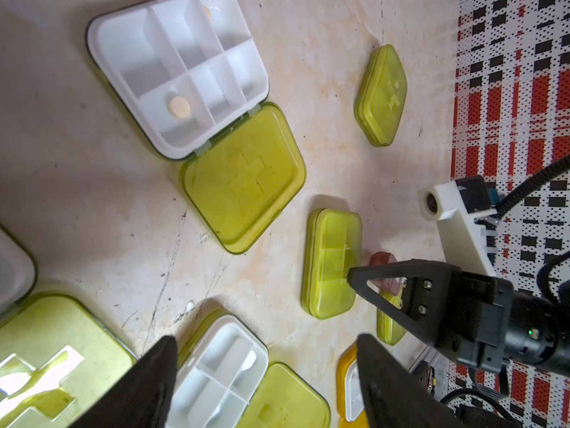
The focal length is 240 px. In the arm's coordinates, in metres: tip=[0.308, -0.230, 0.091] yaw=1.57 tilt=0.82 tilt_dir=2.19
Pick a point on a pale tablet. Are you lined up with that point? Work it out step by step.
Pale tablet: pixel (180, 107)
Where the gripper would land if lowered vertically: (183, 292)
Offset right in the picture ≈ -0.006 m
Offset up in the picture ≈ 0.105 m
Picture right, in the arm's axes = (cos(yaw), sin(yaw)) = (cos(1.57), sin(1.57)) = (0.001, 1.000)
Picture up, in the arm's axes = (-sin(yaw), cos(yaw)) = (-1.000, 0.001)
Move = offset right × picture right + offset up × picture up = -0.006 × (0.001, 1.000) + 0.105 × (-1.000, 0.001) = (-0.105, -0.006) m
Target = tip + move = (0.308, -0.230) + (-0.105, -0.006) = (0.203, -0.236) m
Length of the move = √((-0.105)² + (-0.006)²) = 0.105 m
Lined up (within 0.02 m)? 0.105 ≥ 0.02, so no
